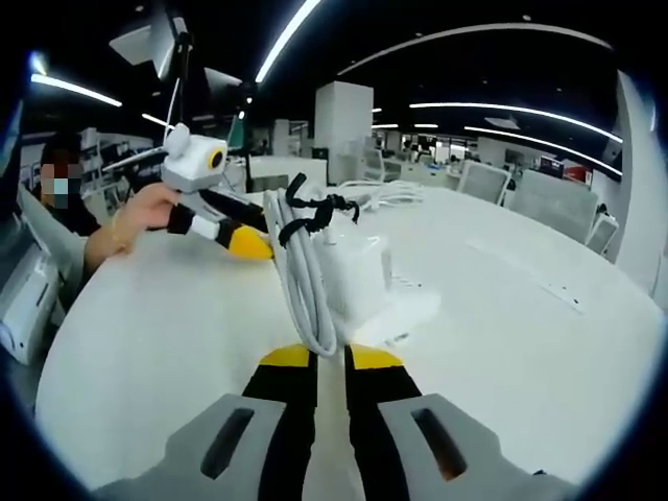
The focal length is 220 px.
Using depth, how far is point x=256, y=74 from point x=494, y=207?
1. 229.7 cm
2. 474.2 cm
2
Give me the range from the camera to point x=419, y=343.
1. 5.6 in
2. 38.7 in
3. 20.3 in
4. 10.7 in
1
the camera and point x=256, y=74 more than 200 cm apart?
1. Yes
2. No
1
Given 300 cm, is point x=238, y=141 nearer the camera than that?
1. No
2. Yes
2
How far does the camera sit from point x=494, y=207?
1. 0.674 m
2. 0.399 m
1
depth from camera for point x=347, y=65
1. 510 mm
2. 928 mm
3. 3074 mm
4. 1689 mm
3
